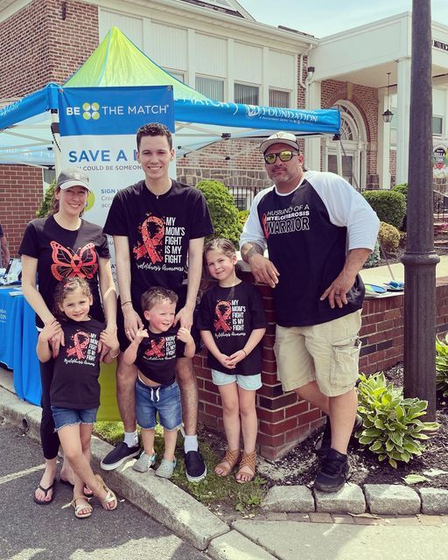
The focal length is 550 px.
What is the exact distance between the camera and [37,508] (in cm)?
315

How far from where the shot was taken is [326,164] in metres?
17.3

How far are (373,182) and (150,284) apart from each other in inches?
637

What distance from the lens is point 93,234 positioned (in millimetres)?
3225

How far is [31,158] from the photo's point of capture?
33.0 feet

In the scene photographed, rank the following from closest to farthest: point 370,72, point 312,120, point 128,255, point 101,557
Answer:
point 101,557 < point 128,255 < point 312,120 < point 370,72

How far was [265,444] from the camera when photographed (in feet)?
11.5

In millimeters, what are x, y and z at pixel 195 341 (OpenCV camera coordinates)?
(-171, 372, 3338)

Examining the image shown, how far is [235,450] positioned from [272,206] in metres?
1.47

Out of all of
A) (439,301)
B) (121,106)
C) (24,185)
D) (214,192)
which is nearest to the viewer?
(121,106)

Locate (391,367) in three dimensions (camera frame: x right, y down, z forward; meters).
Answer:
(1.40, 0.73, 4.63)

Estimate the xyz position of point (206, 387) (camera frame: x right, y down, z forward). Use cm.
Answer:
(-12, 75, 388)

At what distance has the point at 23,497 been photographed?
328 cm

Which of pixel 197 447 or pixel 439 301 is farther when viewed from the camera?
pixel 439 301

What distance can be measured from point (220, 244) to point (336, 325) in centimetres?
81

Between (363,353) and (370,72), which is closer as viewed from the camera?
(363,353)

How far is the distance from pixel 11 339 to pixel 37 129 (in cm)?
466

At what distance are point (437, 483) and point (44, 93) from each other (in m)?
4.17

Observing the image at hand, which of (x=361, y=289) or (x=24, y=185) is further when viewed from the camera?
(x=24, y=185)

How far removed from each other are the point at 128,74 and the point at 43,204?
6.75 feet

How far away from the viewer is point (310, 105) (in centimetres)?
1609

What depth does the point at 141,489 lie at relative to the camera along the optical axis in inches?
124

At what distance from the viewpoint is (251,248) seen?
330cm
